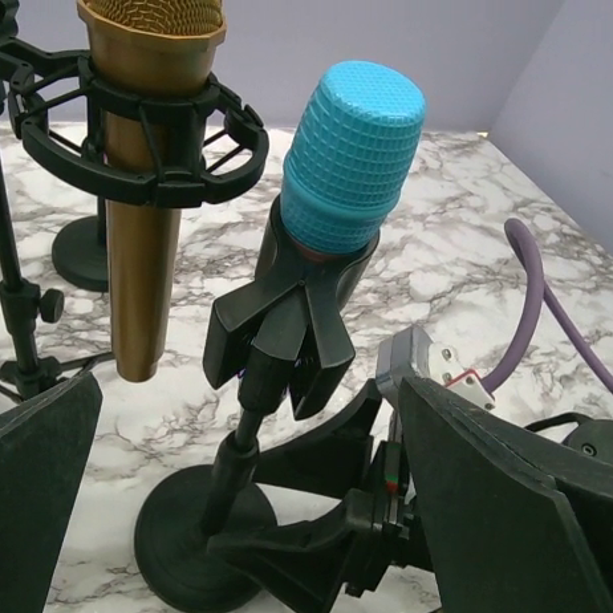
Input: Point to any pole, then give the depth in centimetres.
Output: column 244, row 438, 27.6 cm
